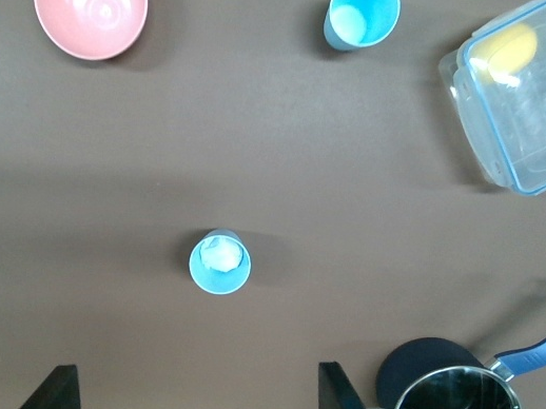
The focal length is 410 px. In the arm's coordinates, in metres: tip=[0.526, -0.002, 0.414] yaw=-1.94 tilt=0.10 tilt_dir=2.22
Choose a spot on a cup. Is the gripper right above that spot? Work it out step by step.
Cup: pixel (220, 263)
Spot straight below the gripper: (231, 204)
Error right in the image ~ -0.015 m
Error up in the image ~ -0.081 m
Image right, in the arm's axes = (cos(yaw), sin(yaw)) = (cos(-1.94), sin(-1.94)) = (-0.361, -0.933)
Image up, in the arm's axes = (-sin(yaw), cos(yaw)) = (0.933, -0.361)
Move = error right * image right + error up * image up = -0.015 * (-0.361, -0.933) + (-0.081) * (0.933, -0.361) = (-0.070, 0.043) m
Goal = tip + move = (0.526, -0.002) + (-0.070, 0.043) = (0.456, 0.041) m
Distance to move = sqrt((-0.070)**2 + 0.043**2) = 0.082 m
Lined up (within 0.02 m)? 0.082 >= 0.02, so no
